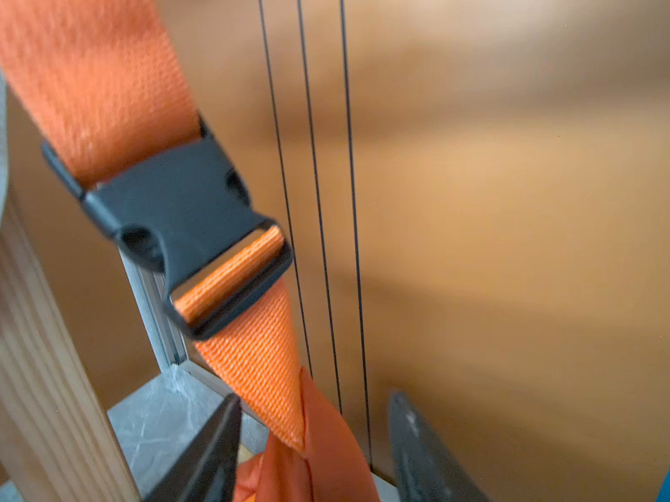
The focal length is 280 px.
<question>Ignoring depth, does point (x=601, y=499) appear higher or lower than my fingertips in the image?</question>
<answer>Point (x=601, y=499) is lower in the image.</answer>
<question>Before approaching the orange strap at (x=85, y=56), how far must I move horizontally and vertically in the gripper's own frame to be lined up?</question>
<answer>It's 5.8cm left and 9.6cm up.</answer>
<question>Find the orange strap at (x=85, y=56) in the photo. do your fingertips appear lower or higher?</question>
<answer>In the photo, the fingertips appear lower than the orange strap at (x=85, y=56).</answer>
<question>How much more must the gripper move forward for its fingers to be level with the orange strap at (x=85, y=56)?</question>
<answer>About 1.9cm.</answer>
